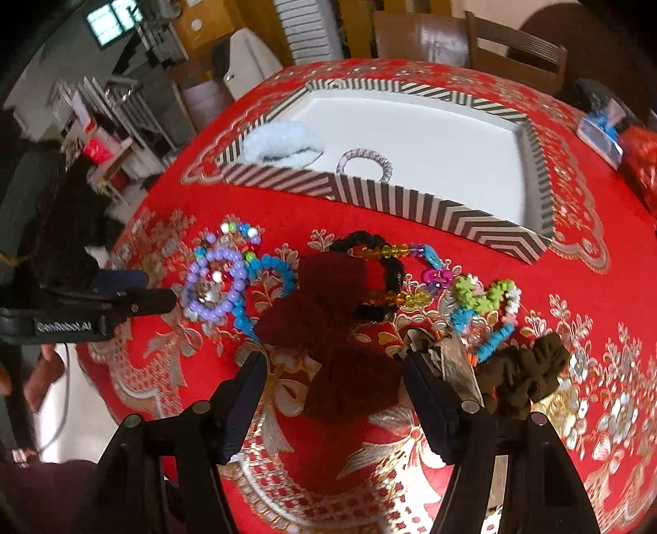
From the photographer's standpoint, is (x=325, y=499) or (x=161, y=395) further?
(x=161, y=395)

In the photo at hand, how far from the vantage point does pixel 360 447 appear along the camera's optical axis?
0.447 ft

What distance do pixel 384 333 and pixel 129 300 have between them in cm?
16.7

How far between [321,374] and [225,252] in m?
0.130

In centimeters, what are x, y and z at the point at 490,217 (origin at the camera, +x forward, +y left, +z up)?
(14.1, -10.8, 4.9)

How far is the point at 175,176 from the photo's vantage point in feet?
1.029

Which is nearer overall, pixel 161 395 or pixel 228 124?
pixel 161 395

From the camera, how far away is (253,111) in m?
0.356

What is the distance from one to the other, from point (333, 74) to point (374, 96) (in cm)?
20.8

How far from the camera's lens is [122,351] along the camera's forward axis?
0.656ft

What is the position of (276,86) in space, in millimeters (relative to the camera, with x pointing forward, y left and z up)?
(406, 118, 440)

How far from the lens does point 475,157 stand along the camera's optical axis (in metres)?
0.211

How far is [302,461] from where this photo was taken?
13.8 centimetres

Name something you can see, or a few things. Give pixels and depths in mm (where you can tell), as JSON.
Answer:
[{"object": "purple bead bracelet", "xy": [214, 283]}, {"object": "striped tray", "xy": [411, 206], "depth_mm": 174}, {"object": "dark red scrunchie", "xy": [328, 320], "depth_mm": 158}, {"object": "brown scrunchie", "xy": [525, 370], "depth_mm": 110}]

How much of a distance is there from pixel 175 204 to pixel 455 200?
1.077 ft

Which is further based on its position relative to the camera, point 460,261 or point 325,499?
point 460,261

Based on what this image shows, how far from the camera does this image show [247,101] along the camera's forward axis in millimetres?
394

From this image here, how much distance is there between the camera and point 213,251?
0.210 m
